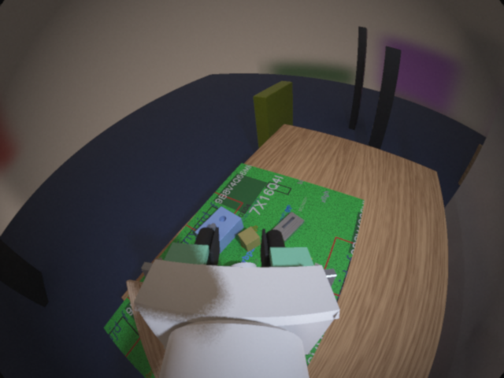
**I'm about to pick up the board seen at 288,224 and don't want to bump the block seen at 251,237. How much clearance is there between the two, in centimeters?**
3.2 cm

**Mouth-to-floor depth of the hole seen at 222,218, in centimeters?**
1.0 cm

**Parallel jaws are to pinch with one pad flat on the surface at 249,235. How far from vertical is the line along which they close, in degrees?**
0 degrees

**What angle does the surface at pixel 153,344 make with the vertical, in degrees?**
52 degrees

